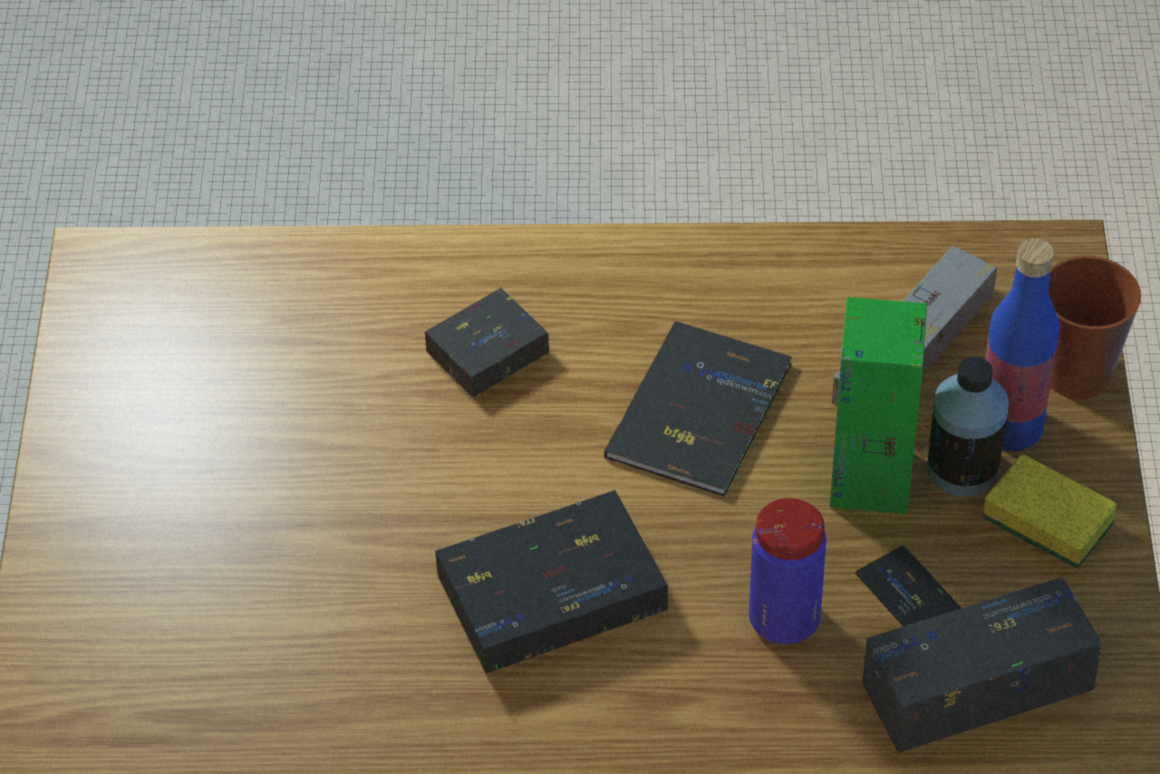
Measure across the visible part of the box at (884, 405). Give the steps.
Physical size: about 6.8 cm
Edge pixels: (837, 402), (917, 408)
Size in pixels = sqrt((917 - 837)^2 + (408 - 402)^2) = 80 px
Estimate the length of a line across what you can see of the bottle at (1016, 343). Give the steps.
Physical size: about 5.9 cm
Edge pixels: (988, 339), (1056, 349)
Size in pixels = sqrt((1056 - 988)^2 + (349 - 339)^2) = 69 px
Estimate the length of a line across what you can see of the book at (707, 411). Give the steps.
Physical size: about 11.8 cm
Edge pixels: (643, 379), (754, 435)
Size in pixels = sqrt((754 - 643)^2 + (435 - 379)^2) = 124 px
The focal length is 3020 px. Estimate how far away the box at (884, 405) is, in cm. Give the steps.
Distance from the camera = focal length * physical size / size in pixels = 3020 * 6.8 / 80 = 256.7 cm
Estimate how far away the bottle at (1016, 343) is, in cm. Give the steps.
Distance from the camera = focal length * physical size / size in pixels = 3020 * 5.9 / 69 = 258.2 cm
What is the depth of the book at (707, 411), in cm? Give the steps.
Distance from the camera = focal length * physical size / size in pixels = 3020 * 11.8 / 124 = 287.4 cm
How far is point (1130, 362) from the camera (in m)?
3.895
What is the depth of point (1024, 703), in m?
2.524
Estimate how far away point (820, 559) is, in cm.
251.0
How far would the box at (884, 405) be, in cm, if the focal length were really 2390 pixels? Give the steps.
Distance from the camera = focal length * physical size / size in pixels = 2390 * 6.8 / 80 = 203.2 cm
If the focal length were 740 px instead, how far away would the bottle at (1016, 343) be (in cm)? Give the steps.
Distance from the camera = focal length * physical size / size in pixels = 740 * 5.9 / 69 = 63.3 cm
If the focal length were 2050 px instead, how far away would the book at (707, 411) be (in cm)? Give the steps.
Distance from the camera = focal length * physical size / size in pixels = 2050 * 11.8 / 124 = 195.1 cm
